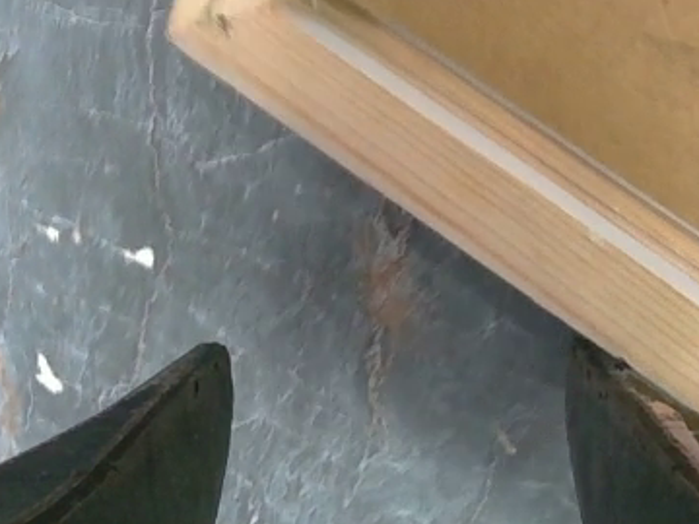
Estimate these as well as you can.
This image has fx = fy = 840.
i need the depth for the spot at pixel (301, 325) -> 17.2 cm
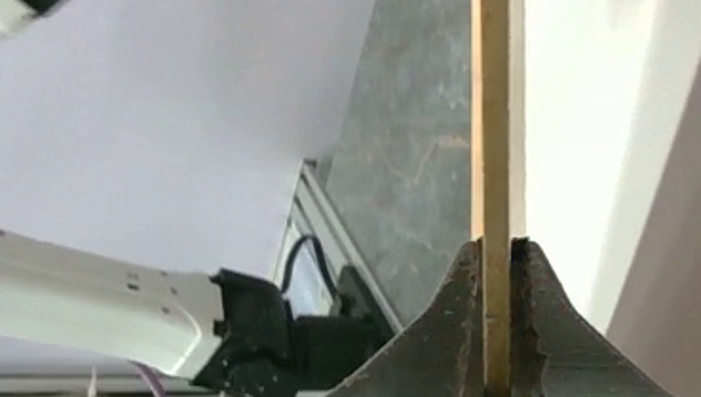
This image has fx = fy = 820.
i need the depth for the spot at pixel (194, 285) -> 63.9 cm
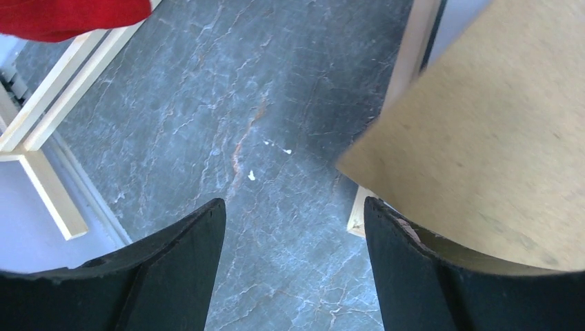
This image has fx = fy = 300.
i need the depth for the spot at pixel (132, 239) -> 36.6 cm
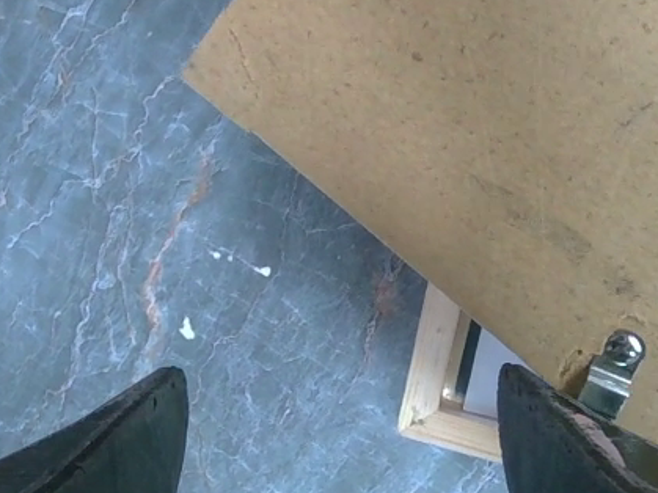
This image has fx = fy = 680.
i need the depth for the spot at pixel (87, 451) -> 9.4 cm
